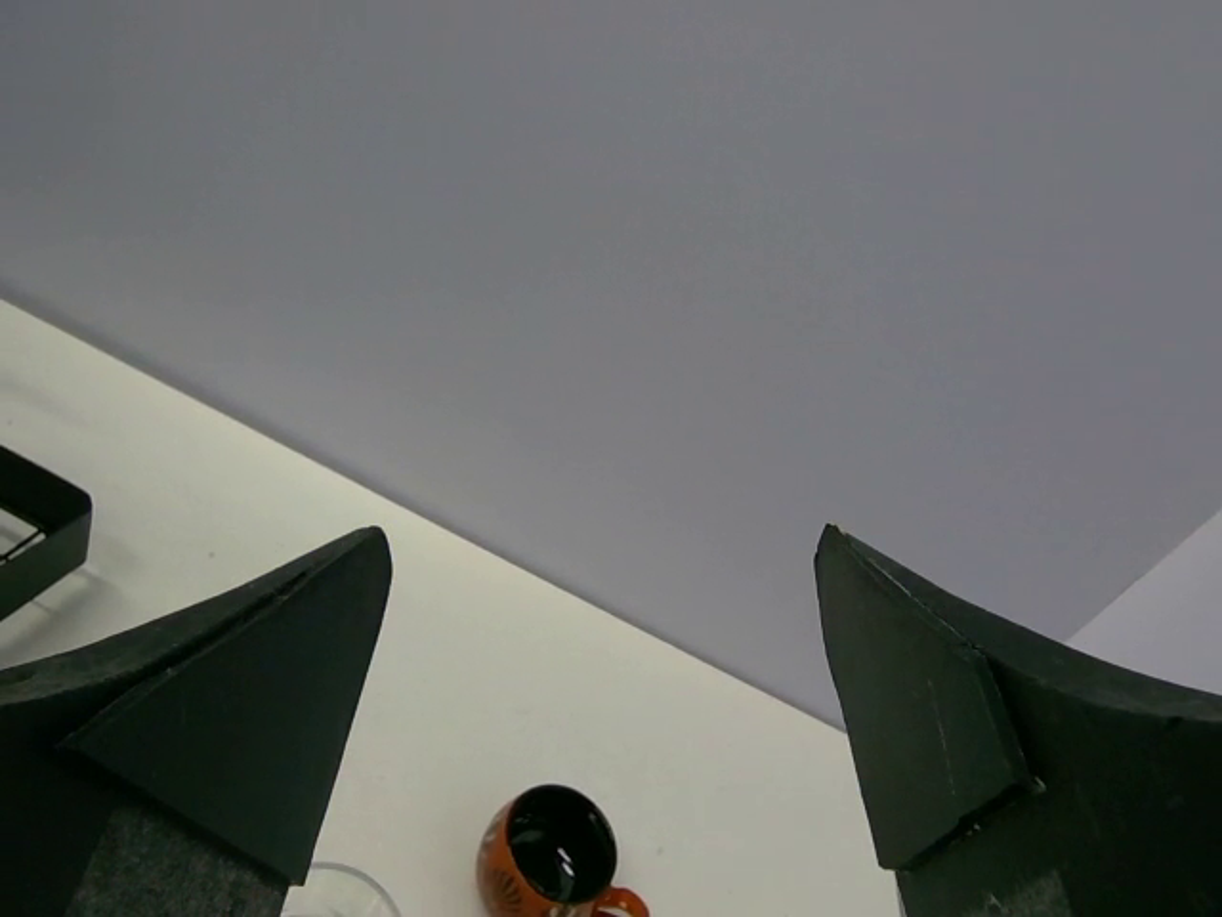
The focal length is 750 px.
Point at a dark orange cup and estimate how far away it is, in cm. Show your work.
Position in the image: (548, 858)
Endpoints: (480, 851), (615, 851)
Apparent size = 615 - 480 = 135 px
True size: about 8.3 cm
Depth = focal length * true size / apparent size = 750 * 8.3 / 135 = 46.1 cm
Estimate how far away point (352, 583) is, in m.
0.132
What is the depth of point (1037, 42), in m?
0.443
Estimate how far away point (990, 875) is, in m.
0.080
